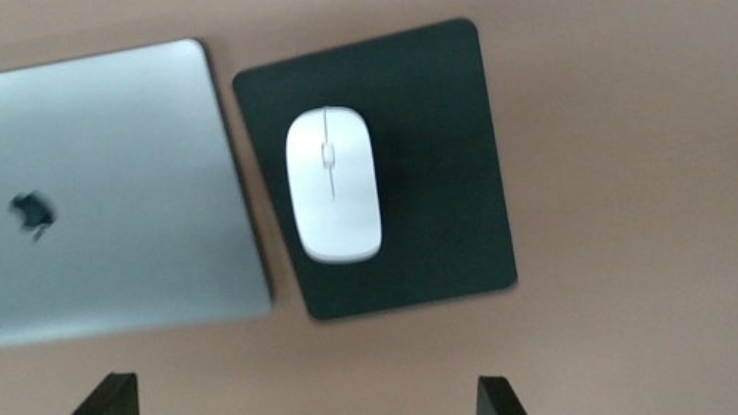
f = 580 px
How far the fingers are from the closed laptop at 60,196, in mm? around 312mm
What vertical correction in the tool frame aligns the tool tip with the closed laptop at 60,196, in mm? 24mm up
